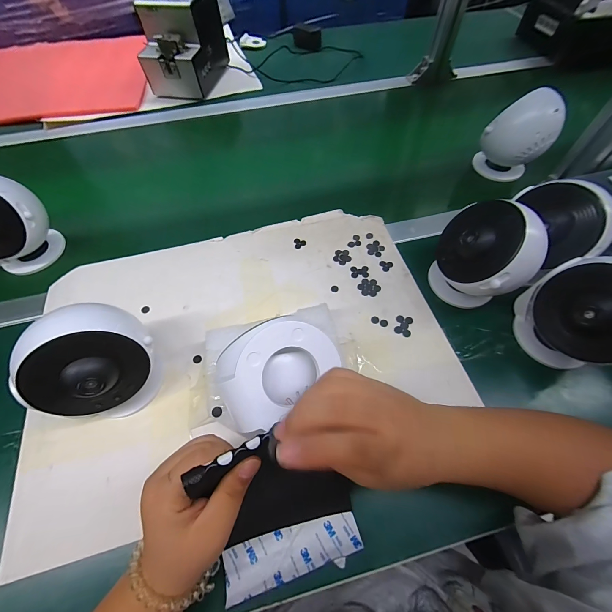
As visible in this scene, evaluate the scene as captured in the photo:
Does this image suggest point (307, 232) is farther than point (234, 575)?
Yes

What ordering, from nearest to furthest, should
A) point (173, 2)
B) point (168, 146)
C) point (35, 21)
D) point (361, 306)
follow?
point (361, 306)
point (173, 2)
point (35, 21)
point (168, 146)

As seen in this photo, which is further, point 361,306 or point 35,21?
point 35,21

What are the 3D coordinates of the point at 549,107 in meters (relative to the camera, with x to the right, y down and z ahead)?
(0.360, -0.294, 0.431)

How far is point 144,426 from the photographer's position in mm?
320

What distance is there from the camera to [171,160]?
1.151 m

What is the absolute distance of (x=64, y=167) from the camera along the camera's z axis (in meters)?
0.956

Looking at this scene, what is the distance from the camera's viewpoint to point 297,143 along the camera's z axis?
51.46 inches

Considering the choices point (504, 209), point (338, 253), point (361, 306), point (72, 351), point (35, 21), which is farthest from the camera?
point (35, 21)

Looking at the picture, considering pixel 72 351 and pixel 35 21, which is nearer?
pixel 72 351

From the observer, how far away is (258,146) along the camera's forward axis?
127.0cm

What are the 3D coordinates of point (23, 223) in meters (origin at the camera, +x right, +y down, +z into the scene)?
(-0.366, -0.107, 0.379)

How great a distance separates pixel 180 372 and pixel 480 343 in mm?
370

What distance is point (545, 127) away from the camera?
0.434 m

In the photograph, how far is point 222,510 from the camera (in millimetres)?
194

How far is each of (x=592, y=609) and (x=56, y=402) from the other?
1.334 ft

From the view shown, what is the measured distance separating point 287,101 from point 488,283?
0.632m

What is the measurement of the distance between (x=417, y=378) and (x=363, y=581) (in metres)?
0.200

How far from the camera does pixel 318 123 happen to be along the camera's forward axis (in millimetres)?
1270

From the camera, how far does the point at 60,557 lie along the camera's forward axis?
265mm

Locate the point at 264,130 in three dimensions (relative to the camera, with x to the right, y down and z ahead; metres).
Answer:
(-0.175, -0.739, 1.228)

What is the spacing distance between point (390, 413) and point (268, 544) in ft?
0.666

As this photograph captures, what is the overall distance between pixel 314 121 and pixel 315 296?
1.169m
